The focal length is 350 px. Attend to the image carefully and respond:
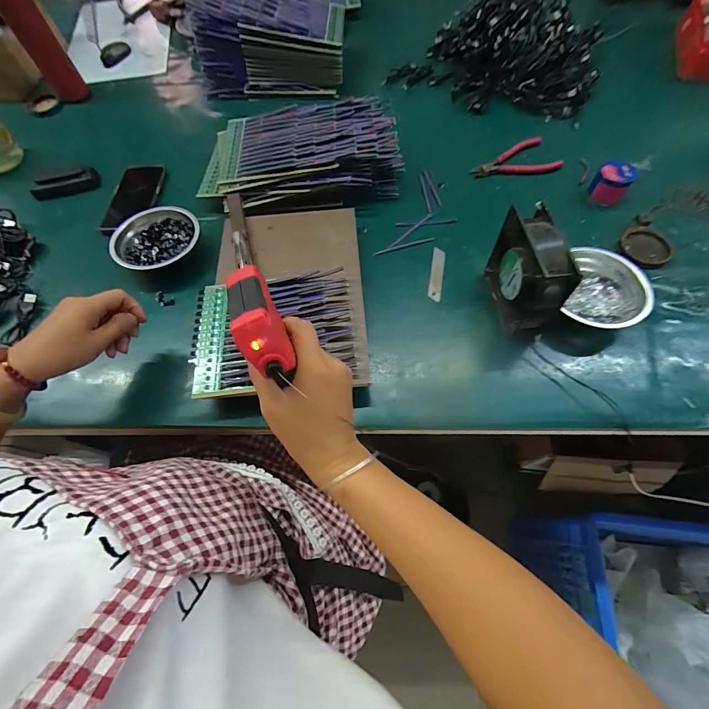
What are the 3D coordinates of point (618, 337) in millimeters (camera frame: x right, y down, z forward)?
(344, -23, 453)

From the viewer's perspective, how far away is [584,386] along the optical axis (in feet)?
1.357

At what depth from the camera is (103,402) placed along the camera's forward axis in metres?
0.419

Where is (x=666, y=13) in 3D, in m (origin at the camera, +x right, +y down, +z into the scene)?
(0.672, -0.735, 0.750)

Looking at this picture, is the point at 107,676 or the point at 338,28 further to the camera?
the point at 338,28

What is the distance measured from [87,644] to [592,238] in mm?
657

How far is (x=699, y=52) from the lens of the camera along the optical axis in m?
0.632

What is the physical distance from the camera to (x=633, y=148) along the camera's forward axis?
629mm

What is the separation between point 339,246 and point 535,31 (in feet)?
1.760

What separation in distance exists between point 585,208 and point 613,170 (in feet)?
0.191

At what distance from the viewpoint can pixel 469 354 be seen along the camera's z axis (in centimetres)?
45.4

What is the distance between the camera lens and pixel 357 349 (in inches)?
16.78

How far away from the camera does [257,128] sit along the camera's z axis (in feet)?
1.919

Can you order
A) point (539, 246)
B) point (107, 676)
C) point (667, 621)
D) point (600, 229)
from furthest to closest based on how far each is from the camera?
point (667, 621) → point (600, 229) → point (539, 246) → point (107, 676)

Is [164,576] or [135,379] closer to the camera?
[164,576]

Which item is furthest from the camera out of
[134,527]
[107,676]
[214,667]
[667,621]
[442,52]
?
[442,52]

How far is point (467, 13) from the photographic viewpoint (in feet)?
2.185

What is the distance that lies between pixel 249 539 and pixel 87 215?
2.612 ft

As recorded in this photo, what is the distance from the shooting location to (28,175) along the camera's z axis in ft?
2.262

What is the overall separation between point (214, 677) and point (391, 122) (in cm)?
66.2

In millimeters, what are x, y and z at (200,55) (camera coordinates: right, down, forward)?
(-314, -612, 712)

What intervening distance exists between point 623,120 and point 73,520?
97.8 centimetres

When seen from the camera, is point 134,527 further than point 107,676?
Yes
